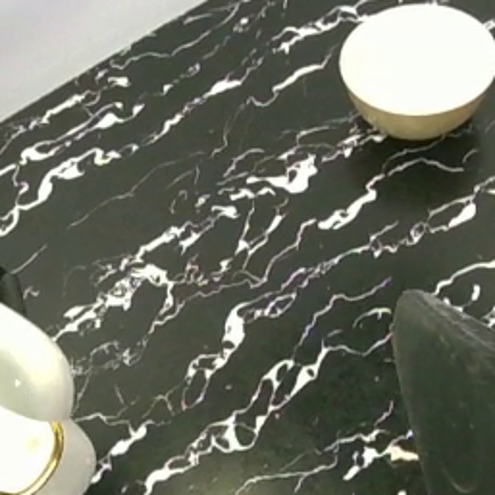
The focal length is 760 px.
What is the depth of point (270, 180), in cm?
61.4
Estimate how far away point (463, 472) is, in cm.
11.0
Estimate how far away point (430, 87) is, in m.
0.584
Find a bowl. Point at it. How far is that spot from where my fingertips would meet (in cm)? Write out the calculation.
Where the fingertips would meet: at (175, 307), depth ≈ 14.9 cm
Bowl: at (418, 64), depth ≈ 59.9 cm
Forward = object depth - fingertip depth = 59.9 - 14.9 = 45.0 cm
Right of the fingertips ≈ 18.8 cm
Down from the fingertips ≈ -13.4 cm
Straight-line distance = √(forward² + right² + down²) = √(45.0² + 18.8² + (-13.4)²) = 50.6 cm
